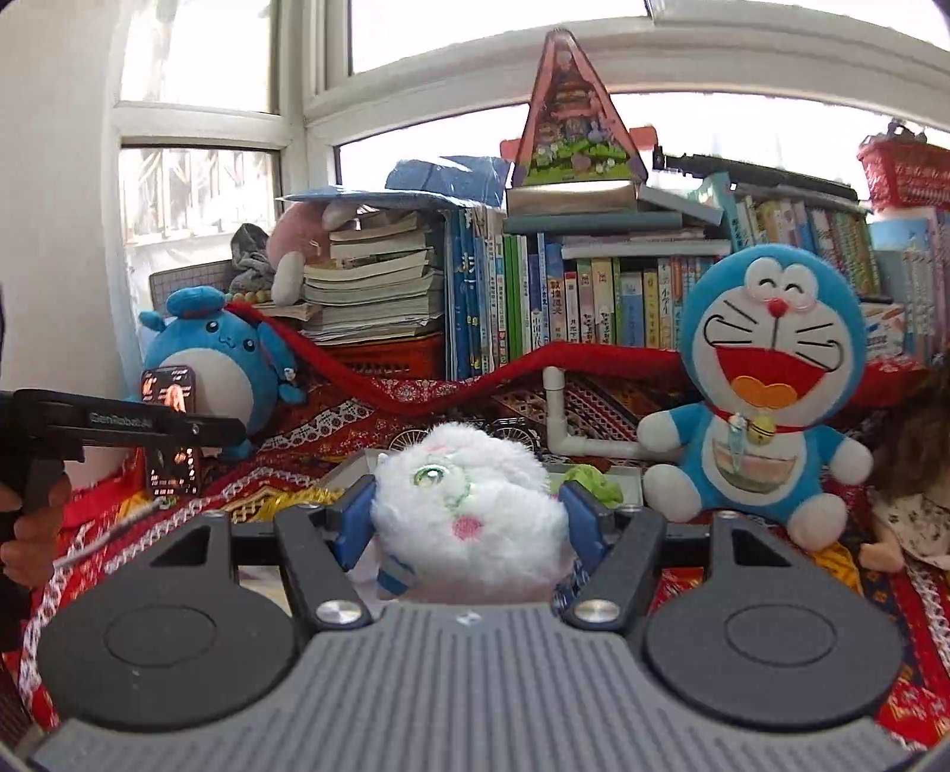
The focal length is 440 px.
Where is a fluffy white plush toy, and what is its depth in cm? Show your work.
Position in the image: (469, 511)
Edge pixels: (371, 513), (566, 513)
Size in pixels = 566 − 371 = 195 px
Actual size ≈ 5.5 cm
Depth = focal length × actual size / size in pixels = 440 × 5.5 / 195 = 12.4 cm
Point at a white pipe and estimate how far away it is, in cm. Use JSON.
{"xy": [559, 416], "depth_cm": 50.7}
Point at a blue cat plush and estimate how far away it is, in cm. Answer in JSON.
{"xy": [766, 392], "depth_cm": 28.8}
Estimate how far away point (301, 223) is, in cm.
57.9
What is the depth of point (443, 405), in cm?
53.6
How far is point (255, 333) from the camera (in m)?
0.567
